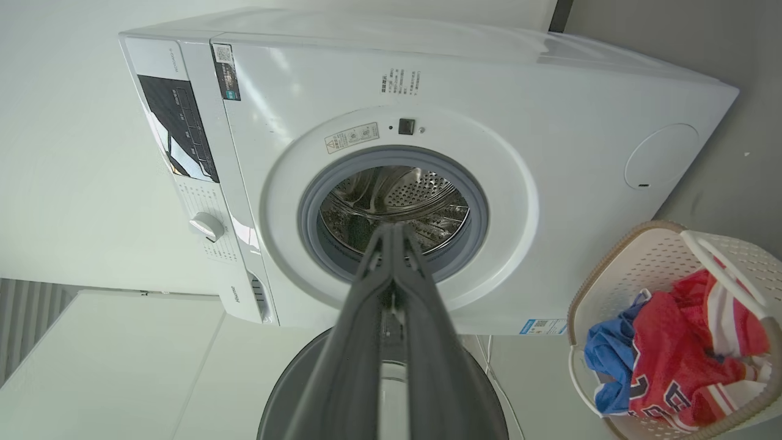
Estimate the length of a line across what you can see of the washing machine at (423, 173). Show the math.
True size ≈ 81.4 cm
Edge pixels: (167, 165), (676, 182)
Size in the image = √((676 - 167)² + (182 - 165)²) = 509 px
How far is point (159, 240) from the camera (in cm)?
131.2
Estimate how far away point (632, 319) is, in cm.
46.2
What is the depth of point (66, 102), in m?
0.942
